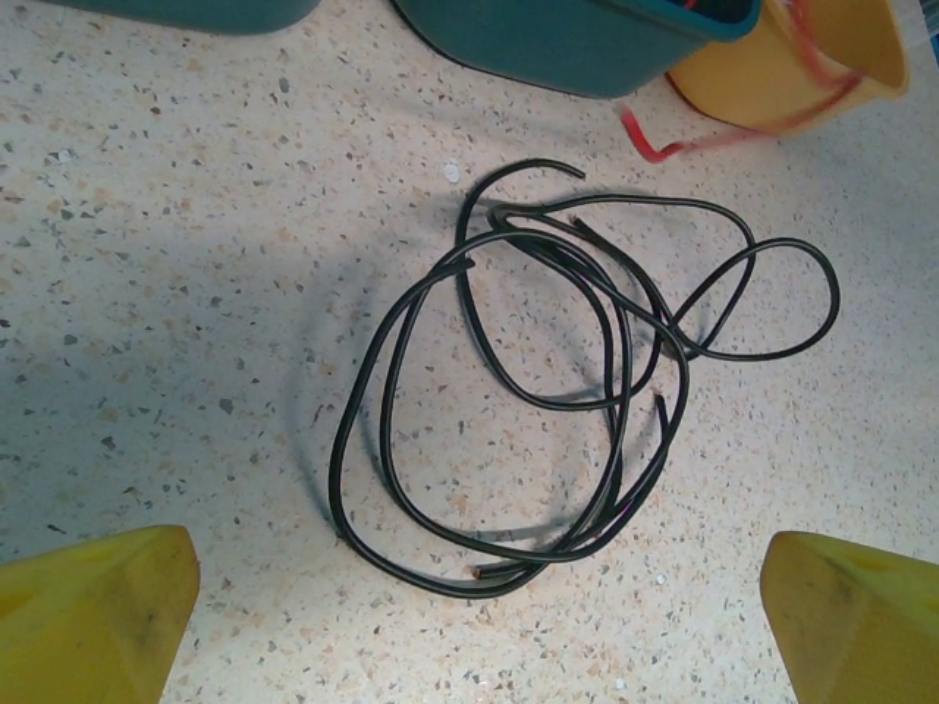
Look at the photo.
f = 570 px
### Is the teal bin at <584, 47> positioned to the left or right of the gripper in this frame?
right

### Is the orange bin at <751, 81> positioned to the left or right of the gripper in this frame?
right

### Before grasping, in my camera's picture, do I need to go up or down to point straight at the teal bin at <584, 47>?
up

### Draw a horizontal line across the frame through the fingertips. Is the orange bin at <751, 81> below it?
No

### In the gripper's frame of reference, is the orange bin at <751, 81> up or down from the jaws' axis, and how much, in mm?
64 up

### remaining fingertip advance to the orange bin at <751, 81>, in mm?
250

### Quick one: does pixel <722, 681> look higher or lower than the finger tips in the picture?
Lower

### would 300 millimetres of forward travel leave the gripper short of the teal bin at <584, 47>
No

